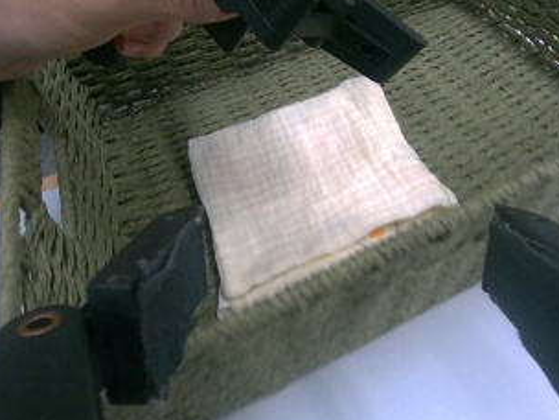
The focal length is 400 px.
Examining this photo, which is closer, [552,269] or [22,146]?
[552,269]

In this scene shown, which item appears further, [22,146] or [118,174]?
[118,174]

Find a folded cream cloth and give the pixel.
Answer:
(313, 183)

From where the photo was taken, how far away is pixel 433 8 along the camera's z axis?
1.237 feet

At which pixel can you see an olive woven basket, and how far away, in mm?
[512,104], 299 mm

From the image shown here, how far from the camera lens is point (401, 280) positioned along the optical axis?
0.490 feet

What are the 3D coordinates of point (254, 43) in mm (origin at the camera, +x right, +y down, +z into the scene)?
(-20, -141, 340)

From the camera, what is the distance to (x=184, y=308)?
85 mm

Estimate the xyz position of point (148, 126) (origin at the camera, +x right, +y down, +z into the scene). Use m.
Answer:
(-0.105, -0.068, 0.331)

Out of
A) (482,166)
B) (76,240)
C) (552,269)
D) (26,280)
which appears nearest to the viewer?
(552,269)

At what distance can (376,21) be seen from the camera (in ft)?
0.529

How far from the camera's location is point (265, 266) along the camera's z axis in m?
0.236

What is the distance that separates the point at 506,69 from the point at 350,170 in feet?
0.605

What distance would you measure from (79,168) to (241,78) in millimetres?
163

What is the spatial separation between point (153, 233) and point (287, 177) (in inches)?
7.27

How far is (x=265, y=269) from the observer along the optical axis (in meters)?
0.235

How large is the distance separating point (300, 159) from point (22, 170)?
0.156 m

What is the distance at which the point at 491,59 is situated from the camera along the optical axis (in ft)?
1.079

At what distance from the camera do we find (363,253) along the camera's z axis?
124mm
